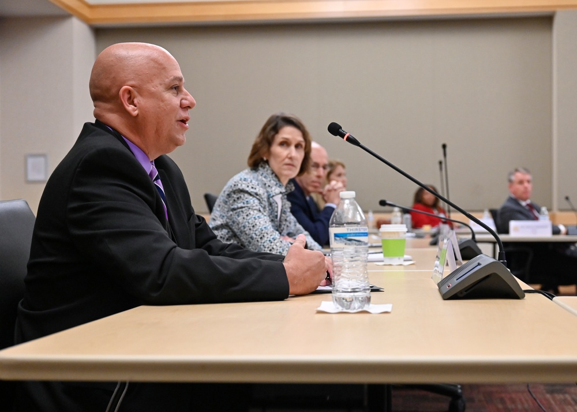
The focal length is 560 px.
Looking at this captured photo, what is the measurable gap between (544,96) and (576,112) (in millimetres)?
434

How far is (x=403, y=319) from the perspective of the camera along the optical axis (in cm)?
98

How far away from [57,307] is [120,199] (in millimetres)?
266

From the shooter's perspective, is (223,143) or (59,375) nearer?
(59,375)

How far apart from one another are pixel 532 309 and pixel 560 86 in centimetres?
670

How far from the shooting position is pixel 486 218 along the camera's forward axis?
20.0 ft

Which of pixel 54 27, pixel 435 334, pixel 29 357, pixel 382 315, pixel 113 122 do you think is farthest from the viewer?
pixel 54 27

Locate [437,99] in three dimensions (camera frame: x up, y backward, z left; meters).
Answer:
(1.36, -7.20, -1.90)

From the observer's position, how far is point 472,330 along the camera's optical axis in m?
0.87

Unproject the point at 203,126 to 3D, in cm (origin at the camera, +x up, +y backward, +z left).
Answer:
(104, -739, 111)

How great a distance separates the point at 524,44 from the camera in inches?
279

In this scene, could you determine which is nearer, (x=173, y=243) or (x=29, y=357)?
(x=29, y=357)

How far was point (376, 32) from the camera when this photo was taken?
7.23 metres

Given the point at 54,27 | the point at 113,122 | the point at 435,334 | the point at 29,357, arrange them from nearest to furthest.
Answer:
the point at 29,357 → the point at 435,334 → the point at 113,122 → the point at 54,27

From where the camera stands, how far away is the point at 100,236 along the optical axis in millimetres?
1115

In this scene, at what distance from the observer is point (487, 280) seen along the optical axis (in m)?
1.20

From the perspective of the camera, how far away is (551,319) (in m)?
0.96

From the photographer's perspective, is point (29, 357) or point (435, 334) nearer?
point (29, 357)

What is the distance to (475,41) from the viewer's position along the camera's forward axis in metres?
7.13

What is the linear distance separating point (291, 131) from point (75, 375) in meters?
2.14

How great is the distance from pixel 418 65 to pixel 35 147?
4842 mm

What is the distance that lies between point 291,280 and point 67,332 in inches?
20.1

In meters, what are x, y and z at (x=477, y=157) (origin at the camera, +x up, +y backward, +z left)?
(0.61, -7.18, -2.40)
